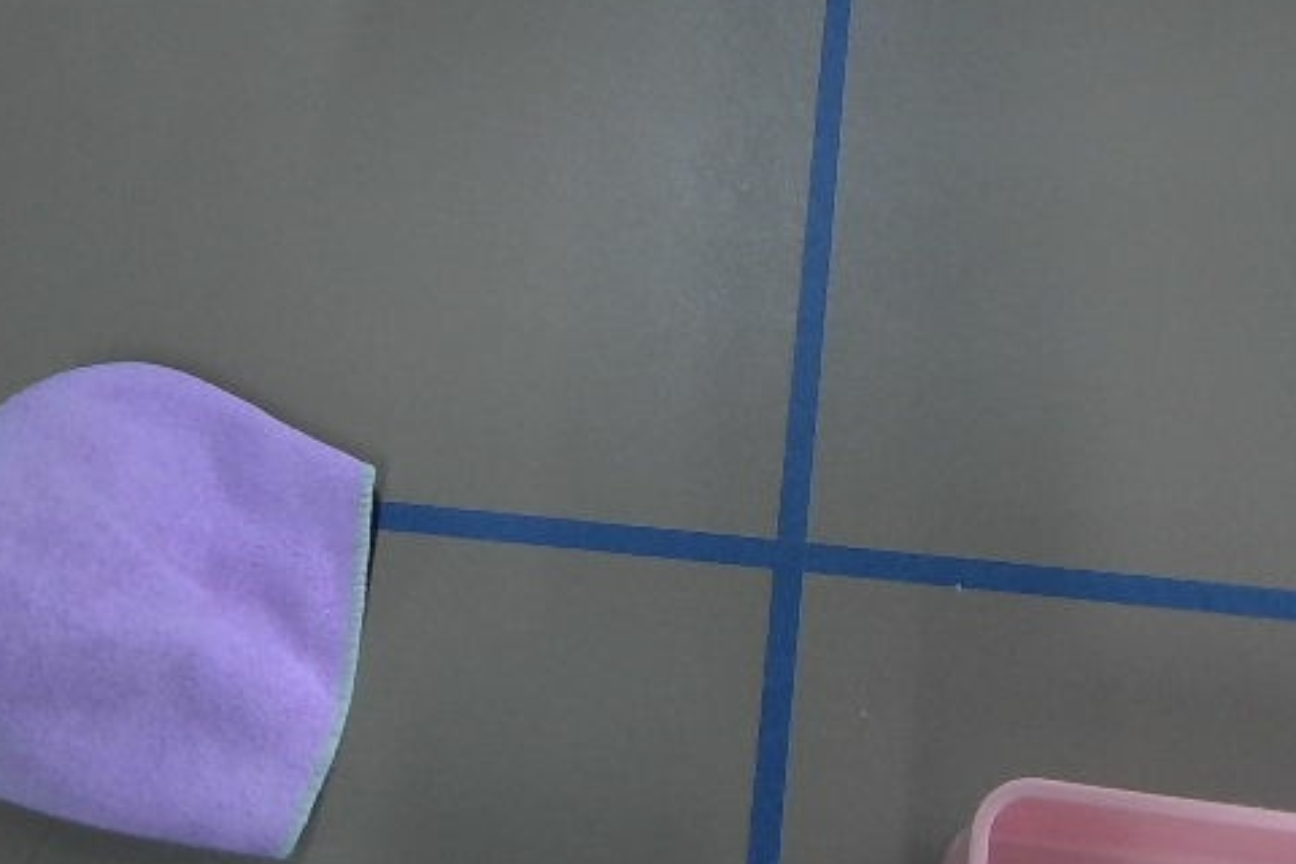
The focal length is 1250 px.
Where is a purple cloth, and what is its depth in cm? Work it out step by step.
Pixel: (141, 589)
Endpoints: (84, 823), (203, 385)
Apparent span = √((203 - 84)² + (823 - 385)²) = 454 px
Actual span ≈ 14.4 cm
Distance = focal length × actual span / apparent span = 1250 × 14.4 / 454 = 39.6 cm
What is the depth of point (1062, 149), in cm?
47.6
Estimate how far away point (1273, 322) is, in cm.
44.9
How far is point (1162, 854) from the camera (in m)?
0.381
